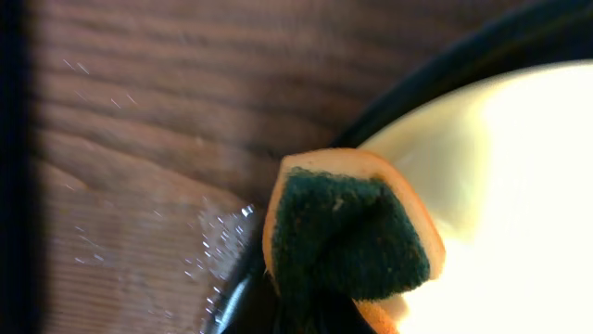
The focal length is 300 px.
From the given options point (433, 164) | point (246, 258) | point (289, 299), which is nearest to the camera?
point (289, 299)

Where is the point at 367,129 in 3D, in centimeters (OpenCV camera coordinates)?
(2.5, -1.4, 10.9)

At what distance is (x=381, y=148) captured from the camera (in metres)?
0.099

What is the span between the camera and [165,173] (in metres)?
0.120

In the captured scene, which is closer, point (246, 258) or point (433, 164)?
point (433, 164)

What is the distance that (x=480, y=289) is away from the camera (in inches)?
4.07

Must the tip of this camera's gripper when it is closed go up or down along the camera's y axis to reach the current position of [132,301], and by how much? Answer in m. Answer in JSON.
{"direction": "down", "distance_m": 0.024}

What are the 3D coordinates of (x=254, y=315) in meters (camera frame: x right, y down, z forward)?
(-0.009, 0.030, 0.060)

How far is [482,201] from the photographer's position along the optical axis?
0.099 metres

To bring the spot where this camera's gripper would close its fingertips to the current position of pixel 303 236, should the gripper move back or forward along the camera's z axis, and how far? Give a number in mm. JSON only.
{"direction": "back", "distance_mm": 26}

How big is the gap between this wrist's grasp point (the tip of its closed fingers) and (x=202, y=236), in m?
0.047

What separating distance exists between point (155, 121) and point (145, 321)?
86 millimetres

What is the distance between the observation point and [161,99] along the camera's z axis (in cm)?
11.7

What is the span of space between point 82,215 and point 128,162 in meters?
0.033

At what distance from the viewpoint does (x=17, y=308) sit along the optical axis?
13.3 centimetres

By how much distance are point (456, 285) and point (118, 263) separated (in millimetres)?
134

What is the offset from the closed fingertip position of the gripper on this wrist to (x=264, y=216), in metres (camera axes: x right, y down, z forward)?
(-0.013, -0.015, 0.022)

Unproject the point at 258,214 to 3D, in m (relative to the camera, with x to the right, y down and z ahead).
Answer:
(-0.016, 0.018, 0.117)

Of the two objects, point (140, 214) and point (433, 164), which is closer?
point (433, 164)

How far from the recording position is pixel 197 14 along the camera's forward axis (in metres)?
0.112

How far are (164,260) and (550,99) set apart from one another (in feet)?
0.493

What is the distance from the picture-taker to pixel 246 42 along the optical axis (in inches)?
4.36

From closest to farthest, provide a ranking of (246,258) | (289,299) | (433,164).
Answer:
(289,299), (433,164), (246,258)

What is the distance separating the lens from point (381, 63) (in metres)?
0.106

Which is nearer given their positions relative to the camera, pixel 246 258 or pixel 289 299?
pixel 289 299

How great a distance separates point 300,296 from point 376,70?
7.9 cm

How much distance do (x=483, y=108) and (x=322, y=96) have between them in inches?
2.06
